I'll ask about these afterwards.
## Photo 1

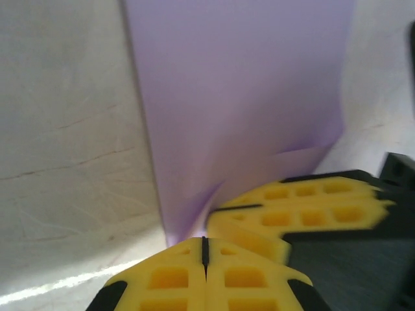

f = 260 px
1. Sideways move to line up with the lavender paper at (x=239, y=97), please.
1.3 cm right
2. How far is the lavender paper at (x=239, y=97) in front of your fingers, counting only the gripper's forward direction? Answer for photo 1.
Approx. 2.5 cm
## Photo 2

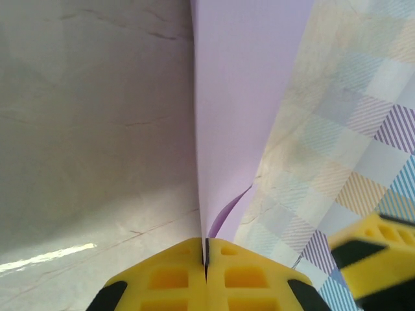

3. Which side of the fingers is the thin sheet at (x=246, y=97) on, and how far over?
1.9 cm right
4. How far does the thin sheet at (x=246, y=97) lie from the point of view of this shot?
Approx. 11.9 cm
